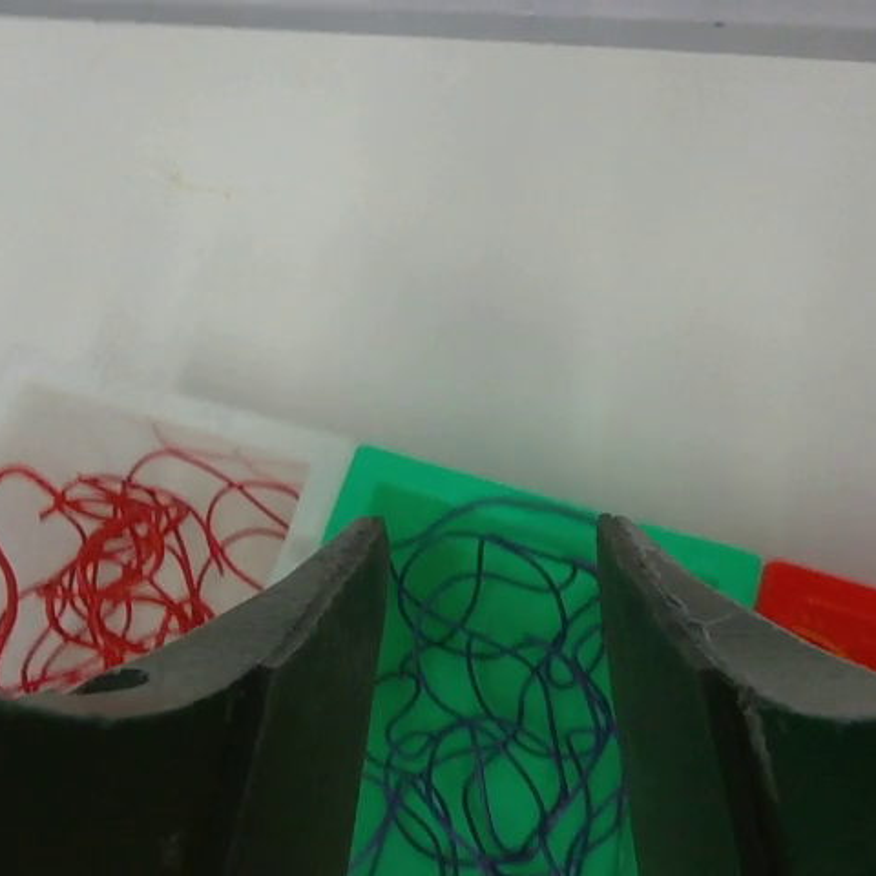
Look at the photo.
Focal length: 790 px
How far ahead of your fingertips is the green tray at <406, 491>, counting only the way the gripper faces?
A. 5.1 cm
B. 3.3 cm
A
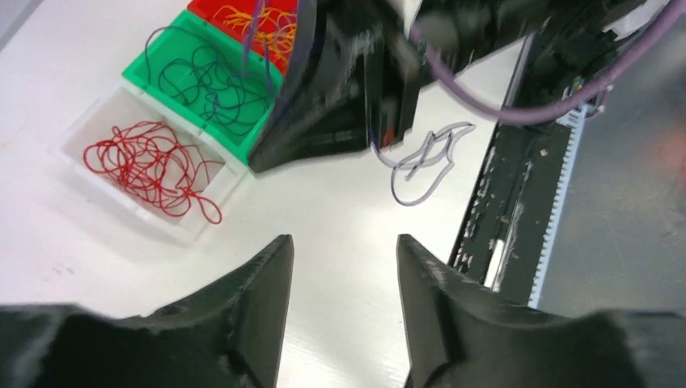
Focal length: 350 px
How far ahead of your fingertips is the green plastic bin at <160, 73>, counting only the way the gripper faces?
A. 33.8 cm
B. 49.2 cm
A
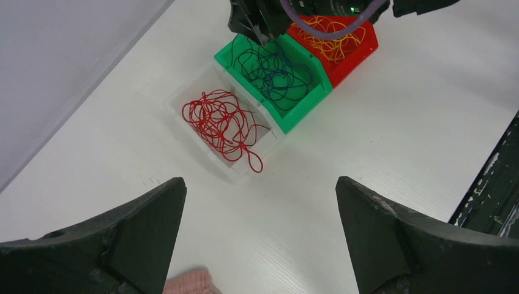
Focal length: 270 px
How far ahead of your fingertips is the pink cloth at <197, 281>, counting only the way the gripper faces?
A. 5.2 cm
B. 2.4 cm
B
